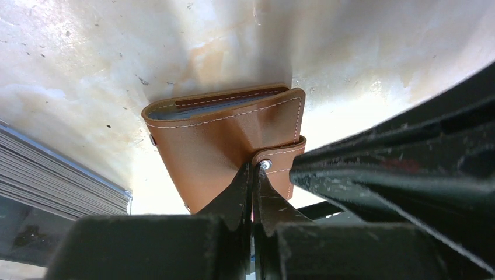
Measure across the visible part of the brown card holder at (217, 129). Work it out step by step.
True size: about 8.3 cm
Opposite edges: (162, 158), (305, 138)
Size in the image = sqrt((305 - 162)^2 + (158 - 138)^2) = 144 px
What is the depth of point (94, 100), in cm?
11.3
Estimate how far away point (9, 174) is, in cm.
10.4
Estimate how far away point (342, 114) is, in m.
0.159
